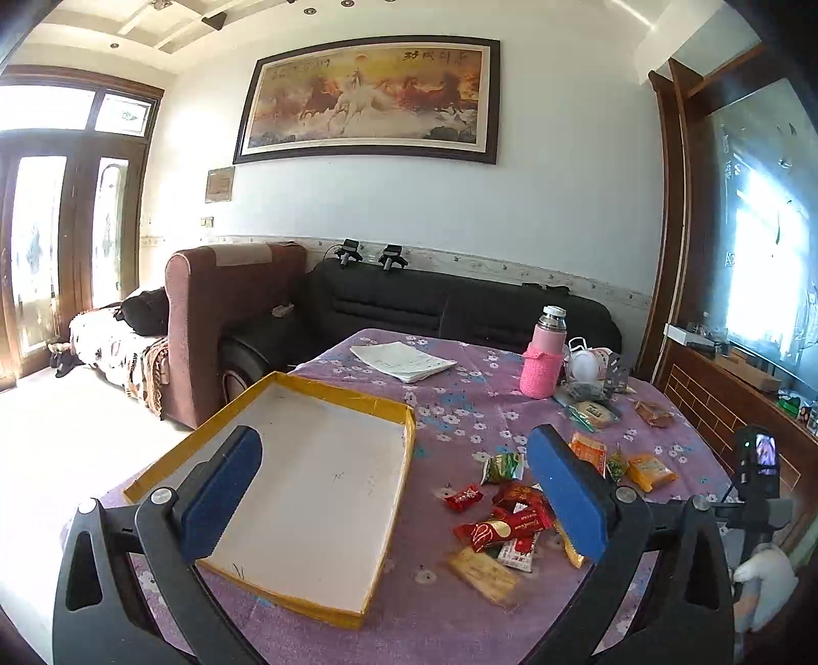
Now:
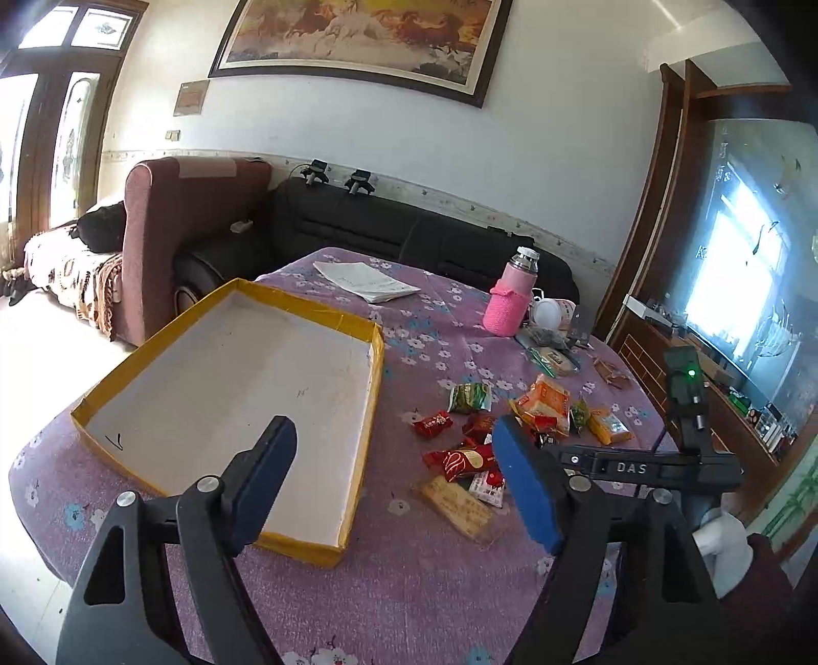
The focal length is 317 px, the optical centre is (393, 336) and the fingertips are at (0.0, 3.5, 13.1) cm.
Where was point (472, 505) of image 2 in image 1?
[499, 572]
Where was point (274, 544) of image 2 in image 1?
[302, 608]
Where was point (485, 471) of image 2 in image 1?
[514, 539]
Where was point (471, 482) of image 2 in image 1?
[499, 551]
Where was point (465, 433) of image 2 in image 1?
[495, 503]
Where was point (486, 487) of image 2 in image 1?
[515, 554]
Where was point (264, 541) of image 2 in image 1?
[293, 605]
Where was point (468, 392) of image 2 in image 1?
[500, 463]
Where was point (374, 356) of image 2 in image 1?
[407, 437]
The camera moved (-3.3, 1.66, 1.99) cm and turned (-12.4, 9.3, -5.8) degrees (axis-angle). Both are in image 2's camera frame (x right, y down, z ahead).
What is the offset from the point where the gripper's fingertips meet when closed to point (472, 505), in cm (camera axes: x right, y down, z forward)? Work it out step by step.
In image 1: (499, 572)
Lens distortion: too large to triangulate
Estimated depth ≈ 24.2 cm
Right of the camera ≈ 6.9 cm
Down from the camera ≈ 14.8 cm
Offset = (right, down, depth) - fingertips = (6.9, 14.8, 24.2) - (0.0, 3.5, 13.1) = (6.9, 11.3, 11.1) cm
Between the fingers? no
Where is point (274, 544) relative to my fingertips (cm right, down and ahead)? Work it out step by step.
In image 1: (302, 608)
Lens distortion: too large to triangulate
Estimated depth ≈ 15.0 cm
Right of the camera ≈ -7.2 cm
Down from the camera ≈ 12.5 cm
Offset = (right, down, depth) - fingertips = (-7.2, 12.5, 15.0) - (0.0, 3.5, 13.1) = (-7.2, 9.0, 1.9) cm
Between the fingers? no
